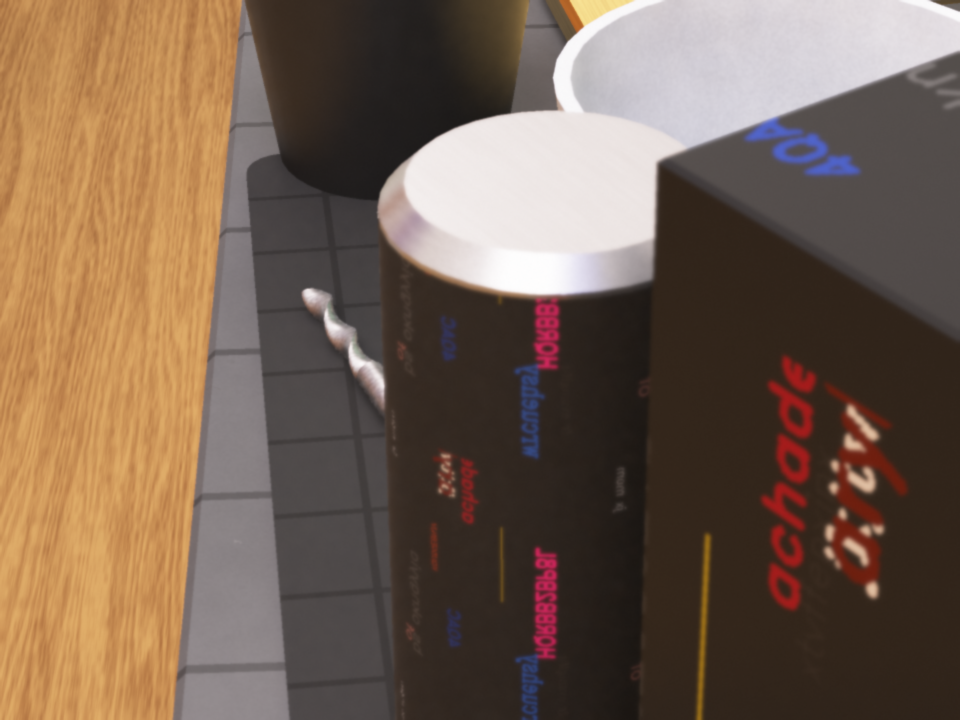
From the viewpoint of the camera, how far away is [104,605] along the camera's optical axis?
80.09 inches

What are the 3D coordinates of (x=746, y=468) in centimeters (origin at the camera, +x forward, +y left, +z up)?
(32.4, -3.4, -1.4)

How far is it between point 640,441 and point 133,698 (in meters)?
1.603

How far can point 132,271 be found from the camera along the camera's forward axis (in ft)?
8.130

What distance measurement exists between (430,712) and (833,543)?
0.118m

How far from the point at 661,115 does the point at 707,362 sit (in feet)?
0.667

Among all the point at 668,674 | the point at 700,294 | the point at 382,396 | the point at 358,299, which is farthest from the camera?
the point at 358,299

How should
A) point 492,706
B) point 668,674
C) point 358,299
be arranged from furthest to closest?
1. point 358,299
2. point 492,706
3. point 668,674

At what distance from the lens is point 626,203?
0.375 meters

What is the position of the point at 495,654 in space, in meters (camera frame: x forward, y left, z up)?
(0.399, -0.002, -0.046)

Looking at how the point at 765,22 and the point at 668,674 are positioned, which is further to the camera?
the point at 765,22

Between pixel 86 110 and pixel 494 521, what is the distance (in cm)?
244.2

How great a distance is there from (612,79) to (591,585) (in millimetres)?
148

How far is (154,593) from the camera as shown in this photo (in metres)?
2.047

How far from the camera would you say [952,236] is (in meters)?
0.300

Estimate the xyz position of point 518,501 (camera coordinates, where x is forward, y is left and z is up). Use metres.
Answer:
(0.382, -0.006, -0.021)

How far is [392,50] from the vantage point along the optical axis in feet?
2.050

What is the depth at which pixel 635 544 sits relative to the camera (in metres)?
0.389

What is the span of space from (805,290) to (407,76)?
33.9 cm

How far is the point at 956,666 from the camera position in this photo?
30.1 centimetres

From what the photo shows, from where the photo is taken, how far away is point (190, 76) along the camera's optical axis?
2839 mm

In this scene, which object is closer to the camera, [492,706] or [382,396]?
[492,706]

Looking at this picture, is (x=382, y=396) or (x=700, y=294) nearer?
(x=700, y=294)
